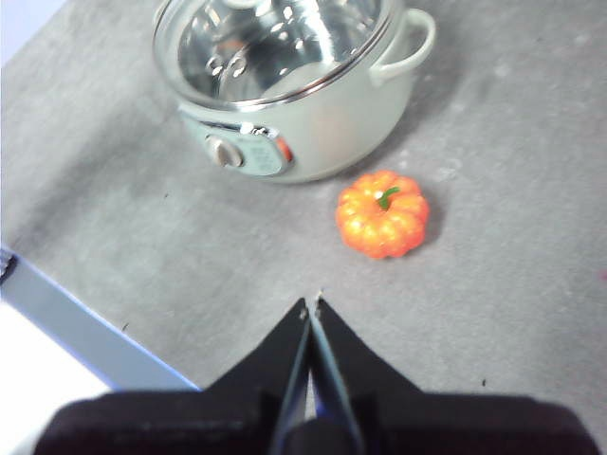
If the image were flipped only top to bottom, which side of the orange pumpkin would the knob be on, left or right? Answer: Left.
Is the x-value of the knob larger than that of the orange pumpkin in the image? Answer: No.
